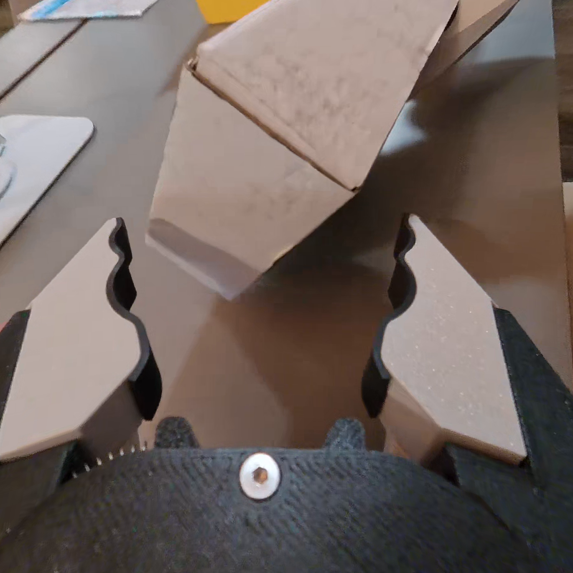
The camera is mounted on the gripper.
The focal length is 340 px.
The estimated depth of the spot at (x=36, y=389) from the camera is 7 cm.
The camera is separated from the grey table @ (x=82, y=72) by 38 cm.
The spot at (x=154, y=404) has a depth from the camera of 8 cm.
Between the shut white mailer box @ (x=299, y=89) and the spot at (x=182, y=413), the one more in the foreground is the shut white mailer box @ (x=299, y=89).
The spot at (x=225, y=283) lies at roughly 15 cm from the camera.
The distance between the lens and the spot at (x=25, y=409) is 6 cm.
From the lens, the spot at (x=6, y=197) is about 28 cm away.
